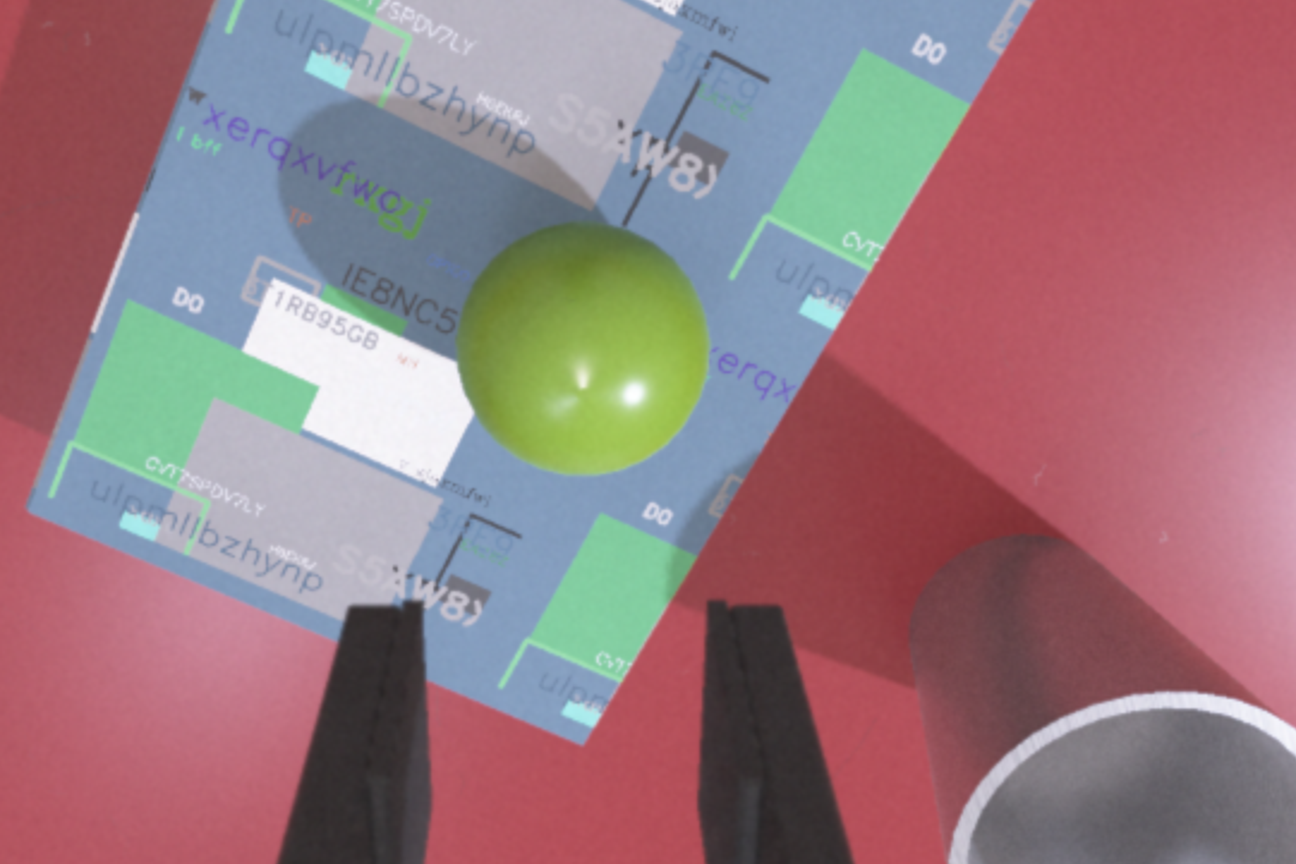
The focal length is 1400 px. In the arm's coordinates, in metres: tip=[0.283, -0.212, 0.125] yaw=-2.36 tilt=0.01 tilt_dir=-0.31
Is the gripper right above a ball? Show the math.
Ball: at (583, 348)
Spot straight below the gripper: (566, 372)
Gap right in the image: about 0.003 m
Gap up in the image: about 0.004 m
Image right, in the arm's axes = (cos(yaw), sin(yaw)) = (cos(-2.36), sin(-2.36)) = (-0.710, -0.704)
Image up, in the arm's axes = (-sin(yaw), cos(yaw)) = (0.704, -0.710)
Move = gap right * image right + gap up * image up = 0.003 * (-0.710, -0.704) + 0.004 * (0.704, -0.710) = (0.001, -0.005) m
Goal = tip + move = (0.283, -0.212) + (0.001, -0.005) = (0.284, -0.217) m
Length of the move = sqrt(0.001^2 + (-0.005)^2) = 0.005 m
Lined up (within 0.02 m)? 0.005 < 0.02, so yes
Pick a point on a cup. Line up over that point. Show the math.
Cup: at (1112, 800)
Spot straight below the gripper: (566, 372)
Gap right in the image: about 0.114 m
Gap up in the image: about -0.108 m
Image right, in the arm's axes = (cos(yaw), sin(yaw)) = (cos(-2.36), sin(-2.36)) = (-0.710, -0.704)
Image up, in the arm's axes = (-sin(yaw), cos(yaw)) = (0.704, -0.710)
Move = gap right * image right + gap up * image up = 0.114 * (-0.710, -0.704) + (-0.108) * (0.704, -0.710) = (-0.157, -0.004) m
Goal = tip + move = (0.283, -0.212) + (-0.157, -0.004) = (0.126, -0.216) m
Length of the move = sqrt((-0.157)^2 + (-0.004)^2) = 0.157 m
Already lined up (within 0.02 m)? 0.157 >= 0.02, so no
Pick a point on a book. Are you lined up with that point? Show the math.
Book: at (470, 135)
Spot straight below the gripper: (566, 372)
Gap right in the image: about -0.016 m
Gap up in the image: about 0.029 m
Image right, in the arm's axes = (cos(yaw), sin(yaw)) = (cos(-2.36), sin(-2.36)) = (-0.710, -0.704)
Image up, in the arm's axes = (-sin(yaw), cos(yaw)) = (0.704, -0.710)
Move = gap right * image right + gap up * image up = -0.016 * (-0.710, -0.704) + 0.029 * (0.704, -0.710) = (0.032, -0.009) m
Goal = tip + move = (0.283, -0.212) + (0.032, -0.009) = (0.315, -0.221) m
Length of the move = sqrt(0.032^2 + (-0.009)^2) = 0.033 m
Lined up (within 0.02 m)? 0.033 >= 0.02, so no
